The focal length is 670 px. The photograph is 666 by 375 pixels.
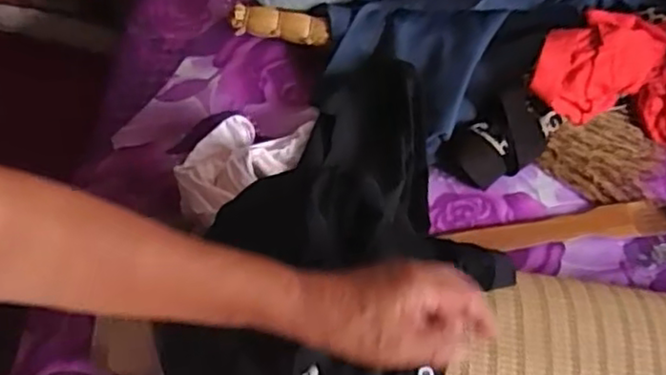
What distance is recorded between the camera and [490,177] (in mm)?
683

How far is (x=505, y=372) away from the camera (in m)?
0.539

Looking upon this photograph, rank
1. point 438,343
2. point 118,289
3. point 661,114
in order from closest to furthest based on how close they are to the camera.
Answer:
point 118,289 < point 438,343 < point 661,114

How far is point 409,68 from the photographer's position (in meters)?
0.682

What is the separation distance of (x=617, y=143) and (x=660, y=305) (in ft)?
0.675

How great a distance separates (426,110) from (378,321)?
320mm

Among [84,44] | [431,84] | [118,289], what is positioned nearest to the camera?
[118,289]

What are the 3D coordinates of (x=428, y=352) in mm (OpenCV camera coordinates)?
(55, 97, 406)

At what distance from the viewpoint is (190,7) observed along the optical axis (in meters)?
0.781

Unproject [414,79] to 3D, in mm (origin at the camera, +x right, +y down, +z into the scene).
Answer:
(79, -108, 678)

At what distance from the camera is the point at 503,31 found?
2.409 ft

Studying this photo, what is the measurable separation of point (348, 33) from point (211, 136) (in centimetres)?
19.3

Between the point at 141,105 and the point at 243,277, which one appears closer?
the point at 243,277

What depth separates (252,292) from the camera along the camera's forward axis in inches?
14.93

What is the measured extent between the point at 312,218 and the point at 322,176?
0.032 m

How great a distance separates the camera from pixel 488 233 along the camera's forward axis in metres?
0.667

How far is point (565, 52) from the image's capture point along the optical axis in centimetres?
69.6

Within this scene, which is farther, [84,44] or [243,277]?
[84,44]

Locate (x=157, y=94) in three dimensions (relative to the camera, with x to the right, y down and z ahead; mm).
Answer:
(-190, -100, 704)

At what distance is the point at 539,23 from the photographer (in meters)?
0.754

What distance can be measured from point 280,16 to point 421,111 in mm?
183

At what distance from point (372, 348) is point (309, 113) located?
348 mm

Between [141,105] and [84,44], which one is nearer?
[141,105]
